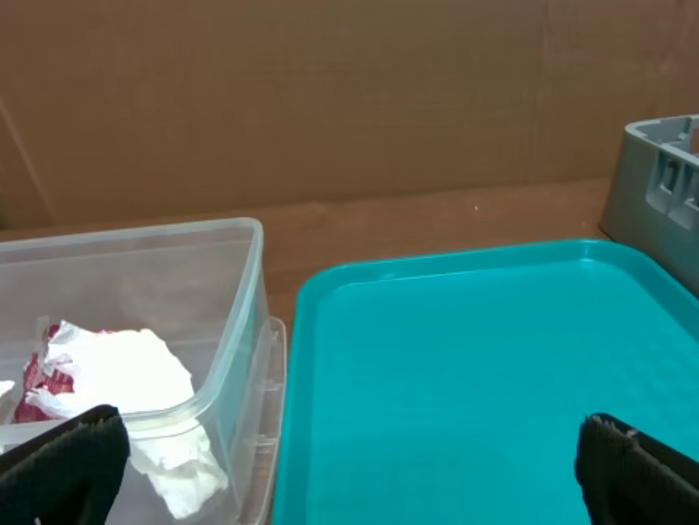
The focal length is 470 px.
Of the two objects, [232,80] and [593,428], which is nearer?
[593,428]

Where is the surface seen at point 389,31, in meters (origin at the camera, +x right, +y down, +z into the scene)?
(0.044, -0.254, 0.520)

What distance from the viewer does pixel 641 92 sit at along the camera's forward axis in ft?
1.79

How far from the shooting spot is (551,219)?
1.648 feet

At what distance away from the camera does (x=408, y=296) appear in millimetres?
412

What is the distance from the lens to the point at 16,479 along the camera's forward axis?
6.6cm

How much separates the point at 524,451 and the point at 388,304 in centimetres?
16.9

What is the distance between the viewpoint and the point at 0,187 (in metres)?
0.63

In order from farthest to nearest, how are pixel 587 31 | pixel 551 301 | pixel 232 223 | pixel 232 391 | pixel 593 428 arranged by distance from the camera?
pixel 587 31, pixel 551 301, pixel 232 223, pixel 232 391, pixel 593 428

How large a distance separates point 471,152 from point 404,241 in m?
0.17

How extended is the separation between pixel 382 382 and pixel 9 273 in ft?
0.96

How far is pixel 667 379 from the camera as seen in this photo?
298 millimetres

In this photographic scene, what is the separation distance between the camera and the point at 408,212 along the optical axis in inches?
22.04

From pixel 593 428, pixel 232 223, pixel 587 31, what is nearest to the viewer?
pixel 593 428

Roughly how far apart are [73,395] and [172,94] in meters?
0.39

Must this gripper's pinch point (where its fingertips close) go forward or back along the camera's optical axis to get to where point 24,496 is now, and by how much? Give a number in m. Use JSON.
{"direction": "back", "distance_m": 0.028}

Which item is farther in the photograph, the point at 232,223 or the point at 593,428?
the point at 232,223

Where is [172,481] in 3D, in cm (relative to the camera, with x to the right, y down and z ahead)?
(-8.6, 10.7, 23.0)

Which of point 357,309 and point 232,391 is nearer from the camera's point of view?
point 232,391

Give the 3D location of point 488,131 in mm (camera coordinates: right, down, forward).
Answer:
(170, -159, 575)

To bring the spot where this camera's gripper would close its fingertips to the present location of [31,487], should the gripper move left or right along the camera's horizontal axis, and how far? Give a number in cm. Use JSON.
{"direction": "left", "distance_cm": 4.6}

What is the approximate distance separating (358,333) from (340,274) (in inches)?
2.93

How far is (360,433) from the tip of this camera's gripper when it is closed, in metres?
0.21

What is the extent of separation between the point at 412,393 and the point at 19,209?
61.7 centimetres

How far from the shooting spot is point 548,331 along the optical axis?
1.152ft

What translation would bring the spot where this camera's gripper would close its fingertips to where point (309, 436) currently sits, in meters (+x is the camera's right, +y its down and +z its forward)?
(-0.025, 0.074, 0.198)

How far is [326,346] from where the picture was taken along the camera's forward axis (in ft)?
1.20
